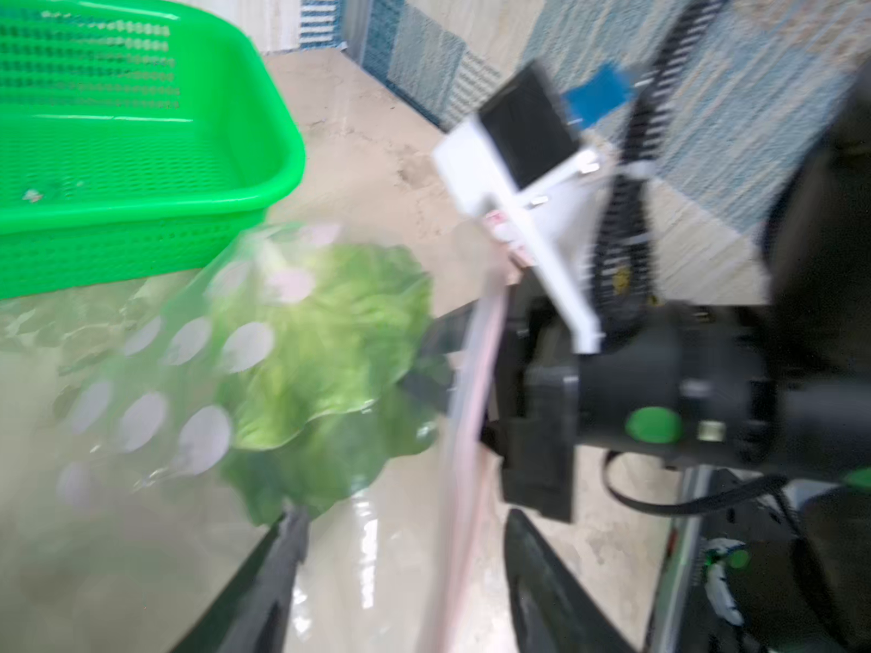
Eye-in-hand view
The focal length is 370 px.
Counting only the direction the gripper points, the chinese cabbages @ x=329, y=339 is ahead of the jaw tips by 10.0 cm.
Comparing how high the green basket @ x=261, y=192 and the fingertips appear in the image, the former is higher.
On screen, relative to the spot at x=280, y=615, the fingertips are higher.
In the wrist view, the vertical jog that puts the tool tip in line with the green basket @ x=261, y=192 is 4.5 cm up.
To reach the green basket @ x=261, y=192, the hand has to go left.
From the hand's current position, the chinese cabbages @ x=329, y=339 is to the left.
